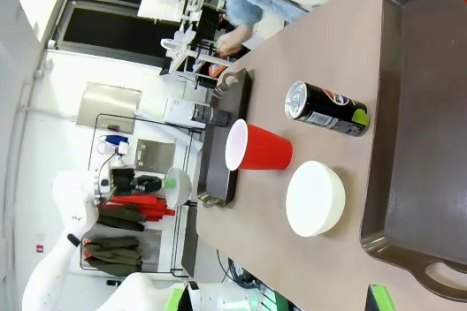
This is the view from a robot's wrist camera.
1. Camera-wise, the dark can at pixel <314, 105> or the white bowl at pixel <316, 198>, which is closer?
The dark can.
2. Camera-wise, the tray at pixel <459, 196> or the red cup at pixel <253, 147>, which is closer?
The tray.
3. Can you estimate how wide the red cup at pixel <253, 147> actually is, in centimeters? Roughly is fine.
8 cm.
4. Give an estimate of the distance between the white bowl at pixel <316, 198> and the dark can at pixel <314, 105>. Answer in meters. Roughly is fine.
0.14 m.
